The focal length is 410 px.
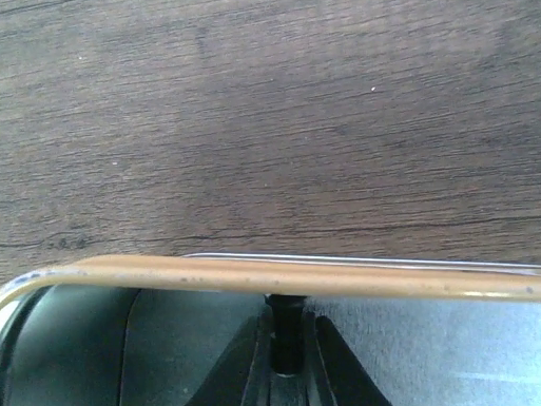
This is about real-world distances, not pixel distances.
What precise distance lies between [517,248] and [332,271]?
0.068 metres

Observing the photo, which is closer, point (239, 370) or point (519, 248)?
point (239, 370)

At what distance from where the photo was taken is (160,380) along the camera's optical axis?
0.354 ft

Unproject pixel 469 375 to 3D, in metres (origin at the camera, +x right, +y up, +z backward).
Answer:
(0.046, -0.040, -0.095)

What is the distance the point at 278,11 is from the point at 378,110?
40 mm

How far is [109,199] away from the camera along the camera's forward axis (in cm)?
11.6

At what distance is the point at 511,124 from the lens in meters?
0.102

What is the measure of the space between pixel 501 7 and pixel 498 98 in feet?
0.082

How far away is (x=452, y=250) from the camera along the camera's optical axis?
0.332 feet

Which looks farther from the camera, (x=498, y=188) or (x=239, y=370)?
(x=498, y=188)

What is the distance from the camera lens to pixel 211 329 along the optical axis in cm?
10.7

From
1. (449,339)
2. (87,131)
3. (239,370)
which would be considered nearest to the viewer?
(239,370)

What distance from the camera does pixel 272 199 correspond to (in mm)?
109

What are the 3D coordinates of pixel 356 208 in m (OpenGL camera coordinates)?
(0.022, -0.001, -0.106)

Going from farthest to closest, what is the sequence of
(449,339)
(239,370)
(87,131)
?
1. (87,131)
2. (449,339)
3. (239,370)

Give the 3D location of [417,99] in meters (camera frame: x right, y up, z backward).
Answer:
(0.039, 0.027, -0.106)

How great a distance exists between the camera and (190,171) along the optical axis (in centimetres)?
11.4

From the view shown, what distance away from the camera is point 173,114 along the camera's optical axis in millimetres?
116

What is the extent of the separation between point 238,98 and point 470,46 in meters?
0.063

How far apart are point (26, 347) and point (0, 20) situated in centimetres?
11.2

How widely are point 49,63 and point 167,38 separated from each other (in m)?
0.038

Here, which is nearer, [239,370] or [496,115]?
[239,370]

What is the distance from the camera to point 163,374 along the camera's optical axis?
108 mm
